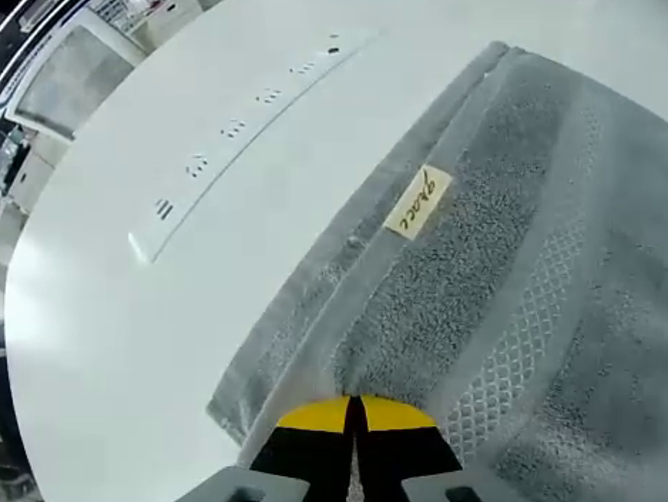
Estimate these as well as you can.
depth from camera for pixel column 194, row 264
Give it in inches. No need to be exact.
7 inches
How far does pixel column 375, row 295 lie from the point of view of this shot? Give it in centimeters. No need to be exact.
13 centimeters
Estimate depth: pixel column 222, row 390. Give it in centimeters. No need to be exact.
14 centimeters
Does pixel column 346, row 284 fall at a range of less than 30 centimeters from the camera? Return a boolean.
true
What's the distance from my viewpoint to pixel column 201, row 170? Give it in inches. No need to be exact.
9 inches
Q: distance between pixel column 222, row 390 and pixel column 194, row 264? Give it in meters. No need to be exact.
0.08 meters
